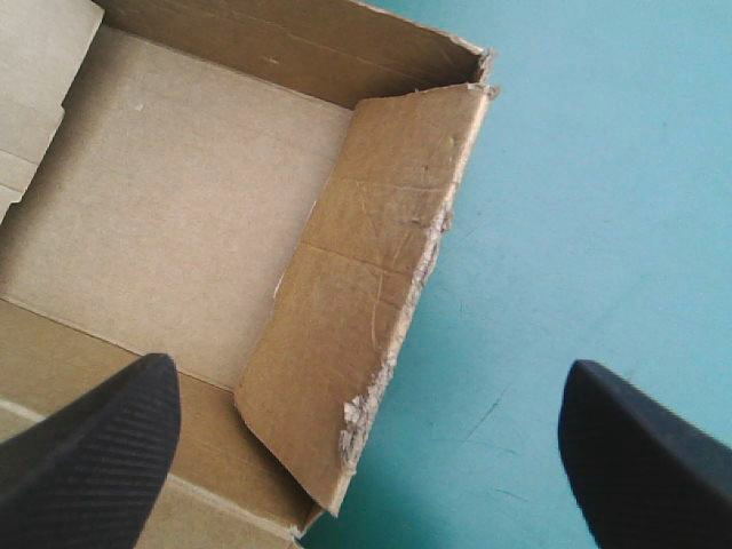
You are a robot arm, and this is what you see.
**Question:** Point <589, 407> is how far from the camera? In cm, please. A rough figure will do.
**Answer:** 11 centimeters

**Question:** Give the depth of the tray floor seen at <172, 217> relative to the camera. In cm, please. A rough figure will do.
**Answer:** 32 centimeters

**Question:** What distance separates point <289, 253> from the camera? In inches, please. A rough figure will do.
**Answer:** 12 inches

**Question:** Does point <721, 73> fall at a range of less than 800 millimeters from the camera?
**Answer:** yes

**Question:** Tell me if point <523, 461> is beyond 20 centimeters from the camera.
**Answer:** yes

